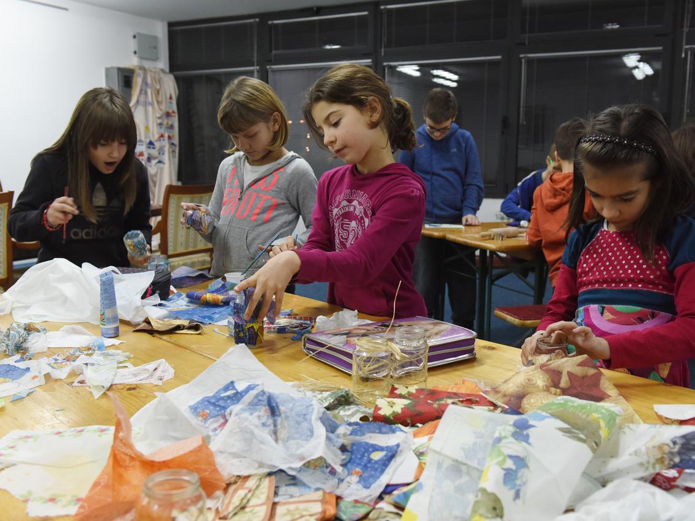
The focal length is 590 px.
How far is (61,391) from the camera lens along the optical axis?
3.94ft

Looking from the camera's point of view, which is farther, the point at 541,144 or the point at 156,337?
the point at 541,144

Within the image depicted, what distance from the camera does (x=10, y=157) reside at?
622 cm

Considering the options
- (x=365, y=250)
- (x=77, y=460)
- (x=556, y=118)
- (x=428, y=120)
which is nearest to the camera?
(x=77, y=460)

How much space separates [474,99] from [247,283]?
5173 millimetres

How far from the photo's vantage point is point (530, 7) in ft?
18.2

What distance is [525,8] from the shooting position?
18.3ft

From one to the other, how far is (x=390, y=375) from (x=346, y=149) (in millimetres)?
682

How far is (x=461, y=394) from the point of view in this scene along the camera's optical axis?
109cm

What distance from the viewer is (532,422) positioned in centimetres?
74

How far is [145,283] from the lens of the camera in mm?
1757

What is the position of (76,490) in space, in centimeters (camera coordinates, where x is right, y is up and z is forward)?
(-38, -32, 83)

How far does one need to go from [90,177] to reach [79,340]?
917 mm

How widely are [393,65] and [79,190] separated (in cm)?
476

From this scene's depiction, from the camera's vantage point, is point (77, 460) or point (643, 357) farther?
point (643, 357)

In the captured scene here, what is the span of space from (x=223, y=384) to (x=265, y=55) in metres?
6.49

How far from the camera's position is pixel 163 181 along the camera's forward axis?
738 cm

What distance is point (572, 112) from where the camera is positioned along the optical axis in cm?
556

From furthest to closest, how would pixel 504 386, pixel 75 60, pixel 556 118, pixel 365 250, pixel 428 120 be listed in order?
pixel 75 60 → pixel 556 118 → pixel 428 120 → pixel 365 250 → pixel 504 386

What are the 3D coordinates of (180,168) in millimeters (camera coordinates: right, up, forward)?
(-2206, 1208, 7875)

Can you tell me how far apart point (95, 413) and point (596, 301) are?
1141mm

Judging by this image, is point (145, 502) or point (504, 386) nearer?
point (145, 502)

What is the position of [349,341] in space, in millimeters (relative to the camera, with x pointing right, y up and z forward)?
(6, -182, 1329)
